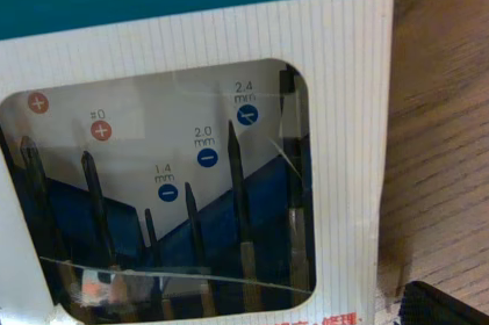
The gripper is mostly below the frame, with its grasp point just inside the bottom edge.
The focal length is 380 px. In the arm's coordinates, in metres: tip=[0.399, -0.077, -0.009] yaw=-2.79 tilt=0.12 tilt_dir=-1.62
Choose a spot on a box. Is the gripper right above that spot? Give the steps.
Box: at (148, 102)
Spot straight below the gripper: (215, 314)
Gap right in the picture ~ -0.013 m
Gap up in the picture ~ 0.054 m
Picture right, in the arm's axes = (cos(yaw), sin(yaw)) = (cos(-2.79), sin(-2.79)) = (-0.939, -0.344)
Picture up, in the arm's axes = (-sin(yaw), cos(yaw)) = (0.344, -0.939)
Move = gap right * picture right + gap up * picture up = -0.013 * (-0.939, -0.344) + 0.054 * (0.344, -0.939) = (0.031, -0.046) m
New position = tip + move = (0.399, -0.077) + (0.031, -0.046) = (0.430, -0.123) m
Length of the move = sqrt(0.031**2 + (-0.046)**2) = 0.055 m
Lined up (within 0.02 m)? 0.055 >= 0.02, so no
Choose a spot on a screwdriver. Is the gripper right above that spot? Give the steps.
Screwdriver: at (251, 293)
Spot straight below the gripper: (215, 314)
Gap right in the picture ~ 0.006 m
Gap up in the picture ~ 0.019 m
Picture right, in the arm's axes = (cos(yaw), sin(yaw)) = (cos(-2.79), sin(-2.79)) = (-0.939, -0.344)
Picture up, in the arm's axes = (-sin(yaw), cos(yaw)) = (0.344, -0.939)
Move = gap right * picture right + gap up * picture up = 0.006 * (-0.939, -0.344) + 0.019 * (0.344, -0.939) = (0.001, -0.020) m
New position = tip + move = (0.399, -0.077) + (0.001, -0.020) = (0.400, -0.097) m
Length of the move = sqrt(0.001**2 + (-0.020)**2) = 0.02002 m
Lined up (within 0.02 m)? 0.02002 >= 0.02, so no
